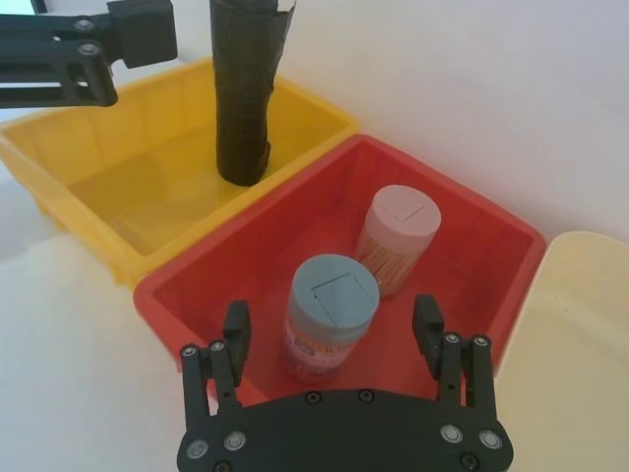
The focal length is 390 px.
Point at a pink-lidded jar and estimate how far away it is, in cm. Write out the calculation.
Position in the image: (397, 230)
Edge pixels: (365, 219), (420, 255)
Size in the image = sqrt((420 - 365)^2 + (255 - 219)^2) = 66 px
Actual size: about 4.6 cm
Distance = focal length * actual size / size in the image = 390 * 4.6 / 66 = 27.2 cm
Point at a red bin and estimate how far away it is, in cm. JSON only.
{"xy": [463, 247], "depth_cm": 33.1}
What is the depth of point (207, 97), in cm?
40.7
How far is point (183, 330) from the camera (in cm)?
20.0
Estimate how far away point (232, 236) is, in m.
0.247
